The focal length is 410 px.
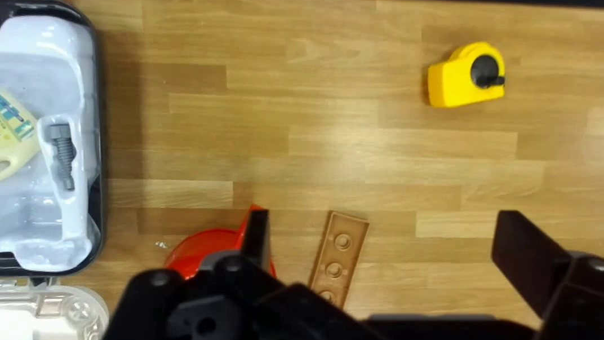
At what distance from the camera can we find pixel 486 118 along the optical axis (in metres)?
0.414

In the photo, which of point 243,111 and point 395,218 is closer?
point 243,111

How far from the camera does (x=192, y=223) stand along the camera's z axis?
1.341 feet

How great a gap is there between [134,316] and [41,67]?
1.102 feet

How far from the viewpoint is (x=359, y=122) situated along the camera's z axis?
1.334 ft

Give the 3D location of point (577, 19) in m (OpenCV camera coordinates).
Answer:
(0.272, -0.148, 0.406)

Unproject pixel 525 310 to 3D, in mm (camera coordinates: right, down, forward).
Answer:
(244, 153, 446)

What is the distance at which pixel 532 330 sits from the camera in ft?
0.302

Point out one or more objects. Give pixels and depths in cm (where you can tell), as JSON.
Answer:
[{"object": "teapot", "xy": [203, 247]}, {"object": "black box", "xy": [99, 203], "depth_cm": 35.8}]

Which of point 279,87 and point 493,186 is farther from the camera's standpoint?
point 493,186

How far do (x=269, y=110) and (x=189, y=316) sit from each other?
305 mm

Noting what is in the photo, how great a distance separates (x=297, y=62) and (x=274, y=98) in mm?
40

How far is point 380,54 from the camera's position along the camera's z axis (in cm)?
39.9

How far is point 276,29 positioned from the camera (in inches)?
15.30

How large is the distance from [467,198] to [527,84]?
127 mm

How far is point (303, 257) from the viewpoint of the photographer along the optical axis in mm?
423

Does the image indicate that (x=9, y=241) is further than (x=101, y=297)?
No

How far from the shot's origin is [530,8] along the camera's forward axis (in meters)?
0.402
